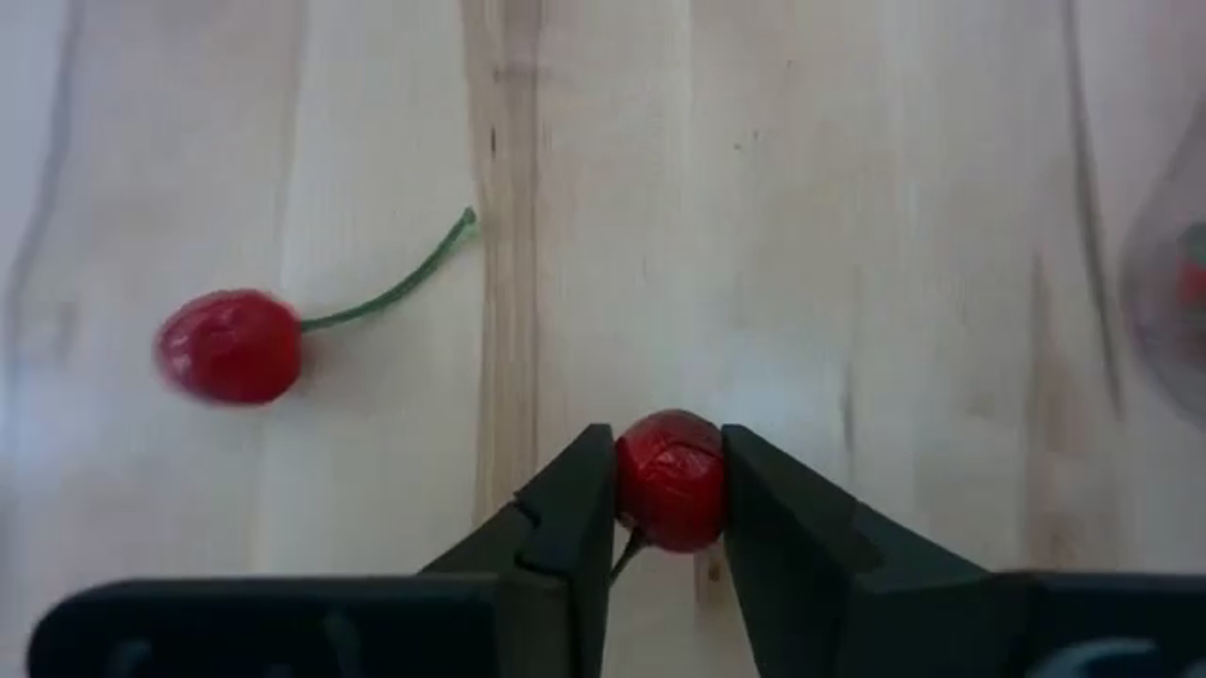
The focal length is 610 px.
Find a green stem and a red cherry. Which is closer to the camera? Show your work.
Green stem: at (462, 232), depth ≈ 13.1 cm
Red cherry: at (228, 345), depth ≈ 10.8 cm
Depths: 10.8 < 13.1
Answer: red cherry
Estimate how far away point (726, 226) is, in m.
0.131
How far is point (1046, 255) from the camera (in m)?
0.130
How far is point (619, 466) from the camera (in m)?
0.099
